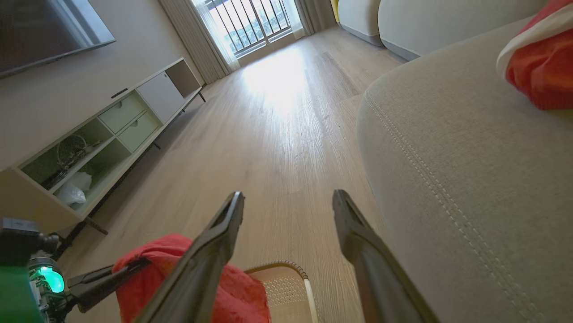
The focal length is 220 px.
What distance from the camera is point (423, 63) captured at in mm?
367

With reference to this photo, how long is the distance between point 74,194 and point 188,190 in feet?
1.863

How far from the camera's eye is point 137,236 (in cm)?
101.2

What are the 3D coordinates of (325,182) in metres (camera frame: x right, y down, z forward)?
(0.137, 0.078, 0.768)

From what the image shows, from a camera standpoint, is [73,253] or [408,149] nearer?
[408,149]

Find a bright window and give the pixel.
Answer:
[250,22]

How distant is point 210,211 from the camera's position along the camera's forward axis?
3.005ft

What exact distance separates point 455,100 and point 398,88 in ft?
0.355

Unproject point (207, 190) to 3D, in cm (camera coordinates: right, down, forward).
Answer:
(-37.2, 14.5, 105.2)

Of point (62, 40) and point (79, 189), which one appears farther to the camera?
point (62, 40)

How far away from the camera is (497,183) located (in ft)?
0.572

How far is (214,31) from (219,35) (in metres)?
0.094

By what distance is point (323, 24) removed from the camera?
2.955m

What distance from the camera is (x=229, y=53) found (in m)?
3.178

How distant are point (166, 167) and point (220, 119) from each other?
1.840 feet

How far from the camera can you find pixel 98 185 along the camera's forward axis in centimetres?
121.4

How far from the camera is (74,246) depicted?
121.2 cm

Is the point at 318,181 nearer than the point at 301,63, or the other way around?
the point at 318,181

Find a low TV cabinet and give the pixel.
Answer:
(98,134)
